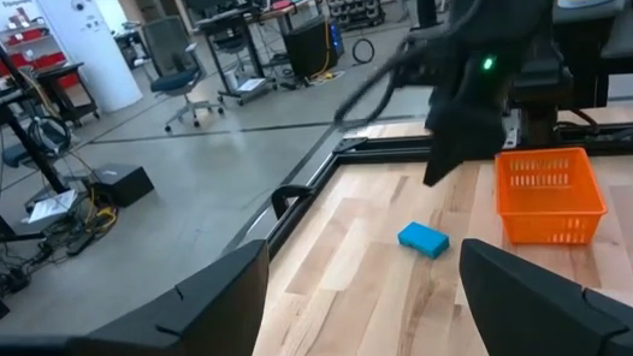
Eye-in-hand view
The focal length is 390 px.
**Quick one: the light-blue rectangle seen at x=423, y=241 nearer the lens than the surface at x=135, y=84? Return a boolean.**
true

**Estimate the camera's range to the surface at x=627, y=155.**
56.3 cm

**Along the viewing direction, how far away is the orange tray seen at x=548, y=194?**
53.9 cm

